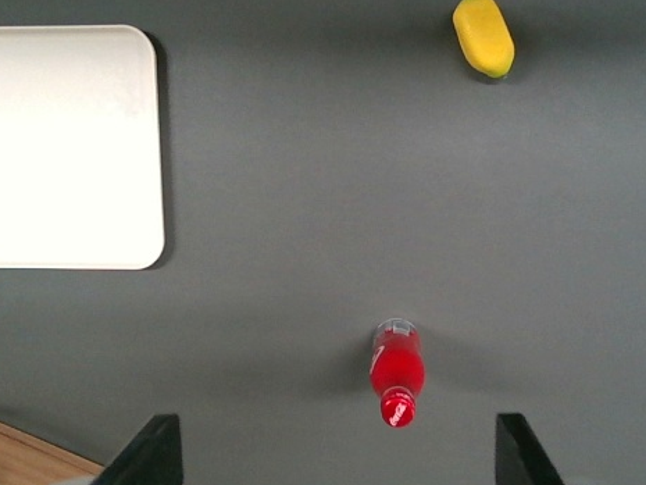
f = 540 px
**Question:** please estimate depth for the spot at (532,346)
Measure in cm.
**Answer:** 59.6 cm.

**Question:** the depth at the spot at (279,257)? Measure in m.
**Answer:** 0.616 m.

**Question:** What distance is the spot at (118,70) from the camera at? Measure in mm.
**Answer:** 606 mm.

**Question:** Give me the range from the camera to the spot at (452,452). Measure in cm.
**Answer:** 62.4 cm.

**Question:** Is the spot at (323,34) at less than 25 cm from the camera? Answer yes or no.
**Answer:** No.

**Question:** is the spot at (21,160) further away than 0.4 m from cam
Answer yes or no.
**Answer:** Yes.

